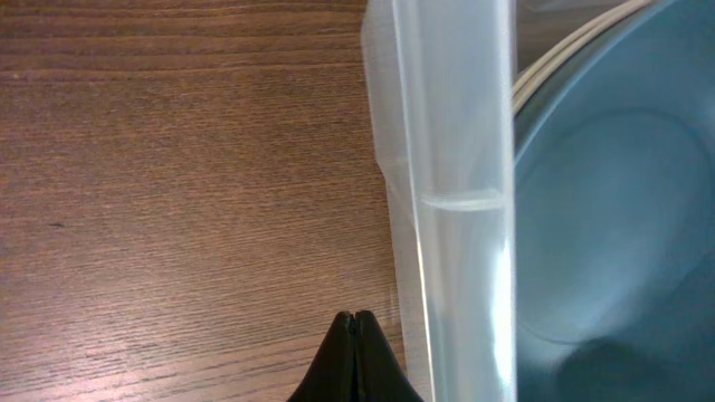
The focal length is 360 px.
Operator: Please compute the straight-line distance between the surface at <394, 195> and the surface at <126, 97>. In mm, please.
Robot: 128 mm
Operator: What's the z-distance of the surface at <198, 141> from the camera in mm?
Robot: 165 mm
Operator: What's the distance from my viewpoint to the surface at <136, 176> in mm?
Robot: 164 mm
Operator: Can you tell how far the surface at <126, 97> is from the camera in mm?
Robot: 156 mm
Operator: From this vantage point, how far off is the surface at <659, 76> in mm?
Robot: 156 mm
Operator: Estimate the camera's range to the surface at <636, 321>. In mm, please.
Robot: 186 mm
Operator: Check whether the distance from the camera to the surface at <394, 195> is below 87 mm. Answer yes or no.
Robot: No
